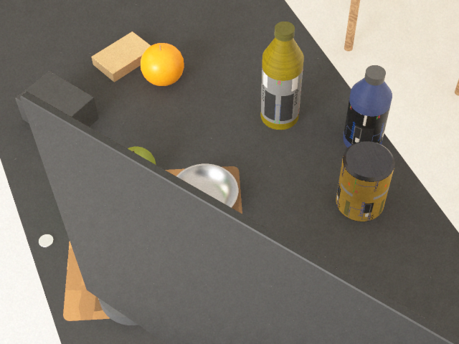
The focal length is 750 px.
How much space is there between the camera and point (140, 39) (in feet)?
4.482

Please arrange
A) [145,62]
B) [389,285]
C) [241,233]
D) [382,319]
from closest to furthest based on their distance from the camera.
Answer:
[382,319] < [241,233] < [389,285] < [145,62]

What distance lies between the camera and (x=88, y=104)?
1.235 m

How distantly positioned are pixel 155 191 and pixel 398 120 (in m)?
1.741

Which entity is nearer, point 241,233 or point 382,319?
point 382,319

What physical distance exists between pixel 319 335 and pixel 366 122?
0.595 meters

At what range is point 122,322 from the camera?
3.424 feet

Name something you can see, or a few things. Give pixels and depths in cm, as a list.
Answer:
- bottle (368, 108): 113.9 cm
- box (120, 56): 133.9 cm

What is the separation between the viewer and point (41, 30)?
4.645 feet

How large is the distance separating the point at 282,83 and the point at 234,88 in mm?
165

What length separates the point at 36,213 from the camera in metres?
1.164

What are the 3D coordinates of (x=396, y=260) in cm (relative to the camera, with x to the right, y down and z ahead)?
(24.5, 13.0, 110.3)

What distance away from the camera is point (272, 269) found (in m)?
0.593

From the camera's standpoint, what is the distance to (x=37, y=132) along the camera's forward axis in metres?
0.688

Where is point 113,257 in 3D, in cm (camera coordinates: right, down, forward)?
(-12.2, 9.0, 79.5)

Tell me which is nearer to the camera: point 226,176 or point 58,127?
point 58,127

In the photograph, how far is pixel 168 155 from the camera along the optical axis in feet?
4.030

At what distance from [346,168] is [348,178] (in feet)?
0.048
